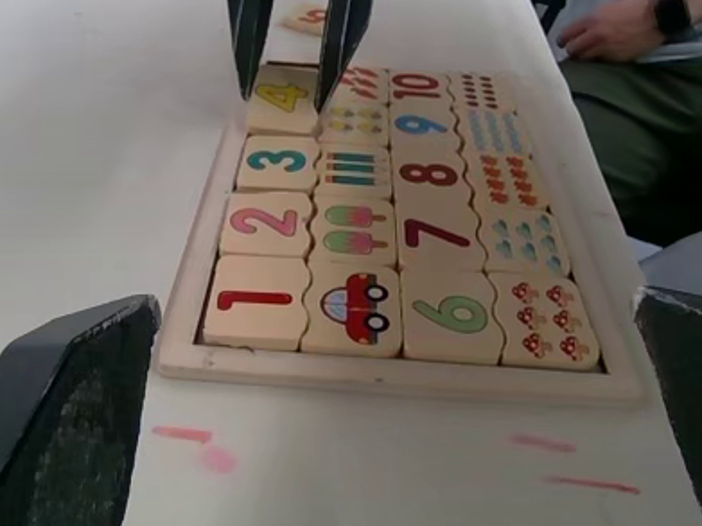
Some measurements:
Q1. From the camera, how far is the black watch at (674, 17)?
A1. Estimated at 89.2 centimeters.

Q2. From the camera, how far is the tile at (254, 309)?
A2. Estimated at 20.3 centimeters.

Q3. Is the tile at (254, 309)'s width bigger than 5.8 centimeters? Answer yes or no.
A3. no

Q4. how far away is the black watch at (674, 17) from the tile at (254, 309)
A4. It comes to 88.0 centimeters.

